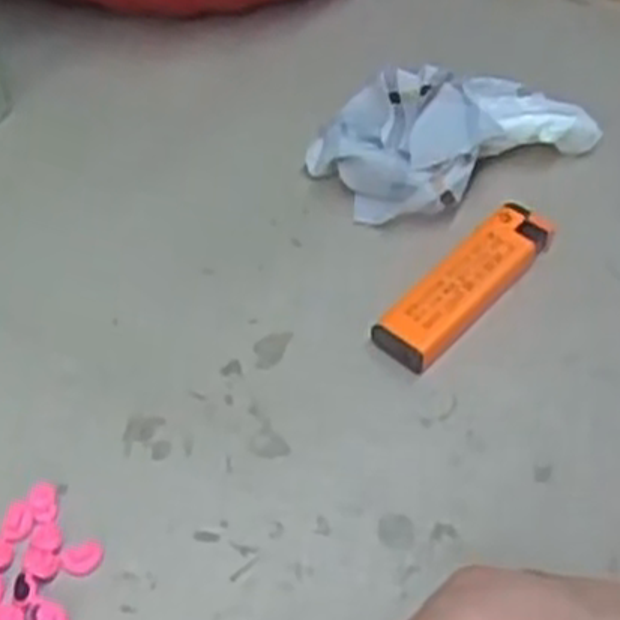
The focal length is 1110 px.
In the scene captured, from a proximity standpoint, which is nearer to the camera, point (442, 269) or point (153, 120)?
point (442, 269)

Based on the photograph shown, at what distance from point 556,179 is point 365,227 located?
0.082 m

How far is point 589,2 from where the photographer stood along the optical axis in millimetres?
539

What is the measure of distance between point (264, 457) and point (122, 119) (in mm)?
181

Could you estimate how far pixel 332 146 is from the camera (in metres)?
0.437

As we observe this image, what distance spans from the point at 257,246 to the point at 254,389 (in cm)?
6.6

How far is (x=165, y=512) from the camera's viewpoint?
35.3cm

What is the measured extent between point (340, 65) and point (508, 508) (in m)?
0.241

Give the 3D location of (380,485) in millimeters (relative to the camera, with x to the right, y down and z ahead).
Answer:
(22, 56, 363)

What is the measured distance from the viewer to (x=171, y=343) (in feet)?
1.295

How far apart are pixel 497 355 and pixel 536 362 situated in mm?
14

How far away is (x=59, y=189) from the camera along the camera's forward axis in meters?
0.452

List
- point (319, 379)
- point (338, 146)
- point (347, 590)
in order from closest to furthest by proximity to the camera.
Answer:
point (347, 590), point (319, 379), point (338, 146)

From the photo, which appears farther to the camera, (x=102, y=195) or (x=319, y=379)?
(x=102, y=195)

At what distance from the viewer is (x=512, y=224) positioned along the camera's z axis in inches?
16.45

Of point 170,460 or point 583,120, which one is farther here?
point 583,120

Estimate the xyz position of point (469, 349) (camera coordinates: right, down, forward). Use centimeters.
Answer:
(5.5, 1.3, 39.5)

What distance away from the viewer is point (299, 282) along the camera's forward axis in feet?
1.365

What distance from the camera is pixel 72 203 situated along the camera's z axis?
444 mm

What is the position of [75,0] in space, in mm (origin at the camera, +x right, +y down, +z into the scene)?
(-109, -144, 507)

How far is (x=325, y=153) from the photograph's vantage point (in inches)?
17.44

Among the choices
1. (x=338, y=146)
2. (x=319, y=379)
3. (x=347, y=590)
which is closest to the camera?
(x=347, y=590)

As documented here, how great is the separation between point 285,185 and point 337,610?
17.9cm
